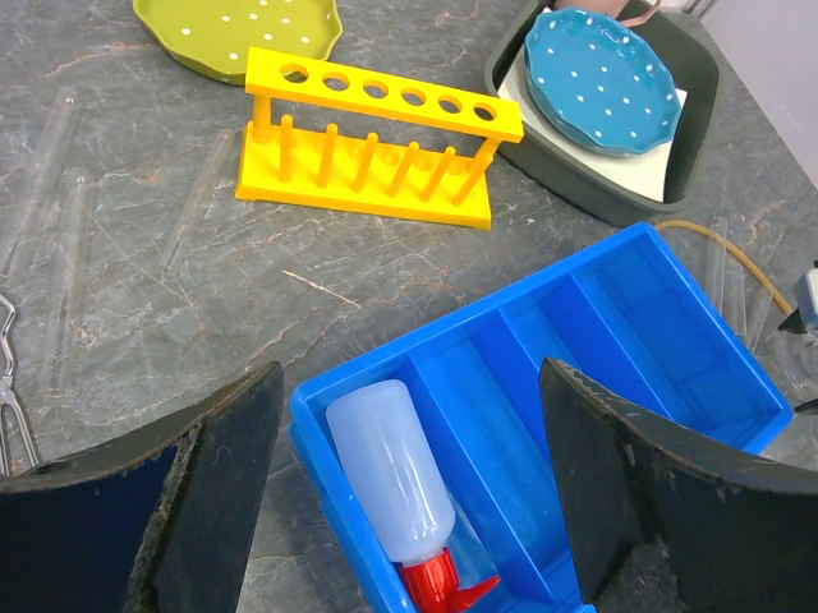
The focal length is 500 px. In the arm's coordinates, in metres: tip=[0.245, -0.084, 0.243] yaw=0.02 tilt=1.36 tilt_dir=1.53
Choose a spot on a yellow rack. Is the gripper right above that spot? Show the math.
Yellow rack: pixel (327, 169)
Going straight down, the gripper lands at: (338, 460)
Error right in the image ≈ -0.019 m
Error up in the image ≈ 0.243 m
Image right, in the arm's axes = (cos(yaw), sin(yaw)) = (cos(0.02), sin(0.02)) = (1.000, 0.020)
Image up, in the arm's axes = (-sin(yaw), cos(yaw)) = (-0.020, 1.000)
Move = error right · image right + error up · image up = -0.019 · (1.000, 0.020) + 0.243 · (-0.020, 1.000) = (-0.024, 0.243) m
Target = tip + move = (0.245, -0.084) + (-0.024, 0.243) = (0.221, 0.159) m
Length of the move = √((-0.024)² + 0.243²) = 0.244 m
Lined up (within 0.02 m)? 0.244 ≥ 0.02, so no
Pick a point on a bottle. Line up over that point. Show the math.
Bottle: pixel (387, 460)
Going straight down, the gripper lands at: (338, 460)
Error right in the image ≈ 0.034 m
Error up in the image ≈ 0.006 m
Image right, in the arm's axes = (cos(yaw), sin(yaw)) = (cos(0.02), sin(0.02)) = (1.000, 0.020)
Image up, in the arm's axes = (-sin(yaw), cos(yaw)) = (-0.020, 1.000)
Move = error right · image right + error up · image up = 0.034 · (1.000, 0.020) + 0.006 · (-0.020, 1.000) = (0.034, 0.007) m
Target = tip + move = (0.245, -0.084) + (0.034, 0.007) = (0.279, -0.077) m
Length of the move = √(0.034² + 0.007²) = 0.035 m
Lined up before the move (within 0.02 m)? 0.035 ≥ 0.02, so no
